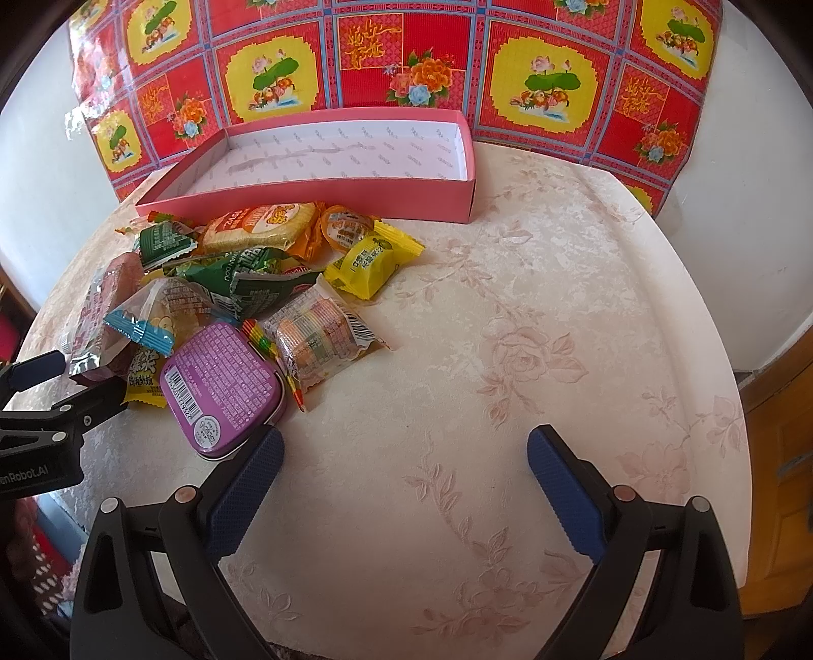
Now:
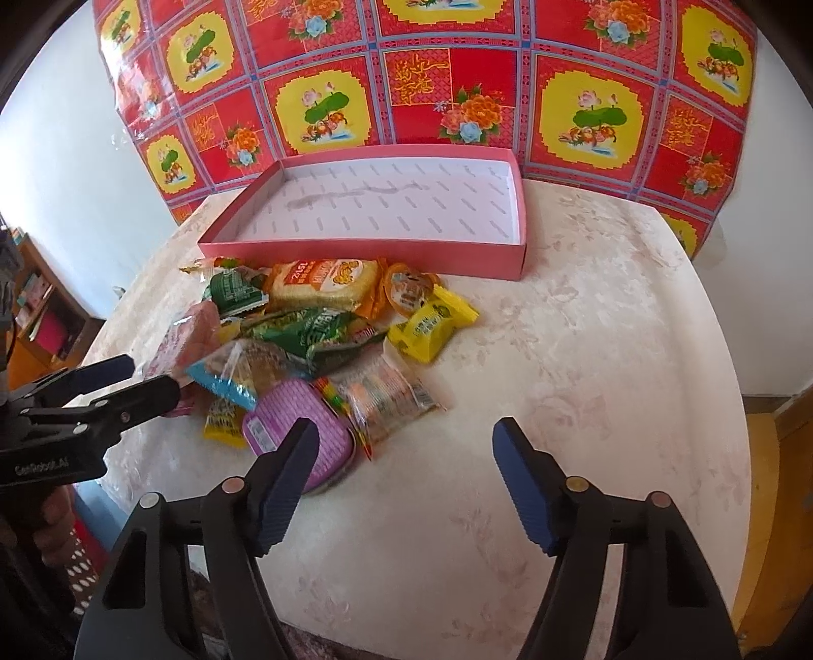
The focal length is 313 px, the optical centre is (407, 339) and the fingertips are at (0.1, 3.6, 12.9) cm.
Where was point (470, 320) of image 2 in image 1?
[414, 255]
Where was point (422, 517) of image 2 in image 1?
[369, 479]
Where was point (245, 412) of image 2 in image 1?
[163, 361]
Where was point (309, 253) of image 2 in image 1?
[245, 201]
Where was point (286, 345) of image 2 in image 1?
[210, 283]
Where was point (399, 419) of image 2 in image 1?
[335, 362]
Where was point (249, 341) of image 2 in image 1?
[171, 280]
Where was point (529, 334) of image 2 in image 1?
[482, 272]
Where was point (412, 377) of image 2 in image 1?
[349, 308]
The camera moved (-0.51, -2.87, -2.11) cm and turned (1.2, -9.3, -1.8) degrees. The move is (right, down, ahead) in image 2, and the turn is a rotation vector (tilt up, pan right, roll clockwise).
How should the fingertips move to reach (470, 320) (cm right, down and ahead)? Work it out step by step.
In image 1: (414, 255)
Lens distortion: small
Corrected for the turn = (414, 255) rotated by (-1.2, 9.3, 1.8) degrees = (468, 262)
Shift in y = 262 − 320 = -58 px
Pixels from centre = 262 − 339 = -77 px
Depth = (focal length × move down − pixels from centre × move ahead) / shift = (313 × (-2.87) − (-77) × (-2.11)) / (-58) = (-898.31 − 162.47) / (-58) = -1060.78 / (-58) = 18.3 cm
Right of the camera = (x − centre x) × depth / focal length = (470 − 407) × 18.3 / 313 = 3.7 cm
Down from the camera = (y − centre y) × depth / focal length = (320 − 339) × 18.3 / 313 = -1.1 cm
Offset = (right, down, depth) − fingertips = (3.7, -1.1, 18.3) − (0.1, 3.6, 12.9) = (3.6, -4.7, 5.4) cm
Would the fingertips close on that exact spot? no
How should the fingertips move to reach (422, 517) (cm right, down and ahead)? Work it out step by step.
In image 1: (369, 479)
Lens distortion: too large to triangulate
Depth ≈ 12.9 cm
Right of the camera ≈ 0.7 cm
Down from the camera ≈ 8.3 cm
Offset = (right, down, depth) − fingertips = (0.7, 8.3, 12.9) − (0.1, 3.6, 12.9) = (0.6, 4.7, 0.0) cm
Would the fingertips close on that exact spot? no
